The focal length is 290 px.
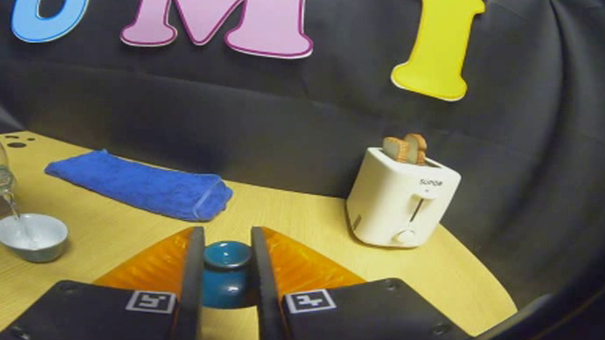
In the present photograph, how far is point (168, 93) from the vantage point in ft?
1.659

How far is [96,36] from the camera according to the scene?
42.7cm

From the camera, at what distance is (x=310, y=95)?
515mm

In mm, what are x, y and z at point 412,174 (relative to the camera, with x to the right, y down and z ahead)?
(147, 12, 352)

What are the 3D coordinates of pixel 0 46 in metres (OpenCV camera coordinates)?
(-0.836, -0.374, 0.352)

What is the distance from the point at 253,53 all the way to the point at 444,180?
1.337 ft

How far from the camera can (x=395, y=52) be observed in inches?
18.79

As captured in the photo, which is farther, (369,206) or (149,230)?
(369,206)

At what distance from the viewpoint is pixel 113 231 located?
0.312 meters

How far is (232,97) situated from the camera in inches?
20.26

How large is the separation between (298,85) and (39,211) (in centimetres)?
51.5

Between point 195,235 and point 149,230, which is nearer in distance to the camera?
point 195,235

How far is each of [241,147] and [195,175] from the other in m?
0.123

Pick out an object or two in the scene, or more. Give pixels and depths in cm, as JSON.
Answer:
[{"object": "teacup lid", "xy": [226, 260], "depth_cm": 12.2}]

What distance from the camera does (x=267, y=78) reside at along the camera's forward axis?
498 mm

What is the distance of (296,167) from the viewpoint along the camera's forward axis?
0.590 m

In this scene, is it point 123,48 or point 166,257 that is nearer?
point 166,257

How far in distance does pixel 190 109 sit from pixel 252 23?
0.776 ft
